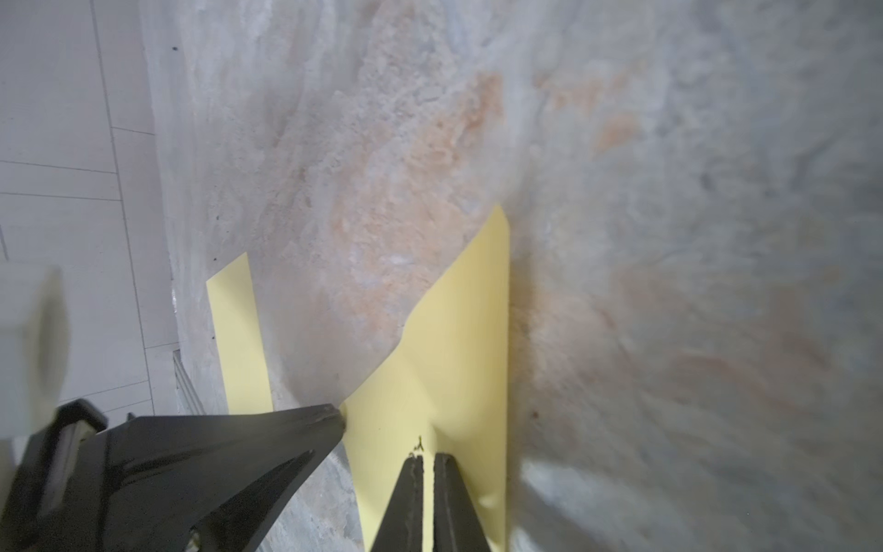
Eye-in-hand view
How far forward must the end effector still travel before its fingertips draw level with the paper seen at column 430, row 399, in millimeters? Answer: 20
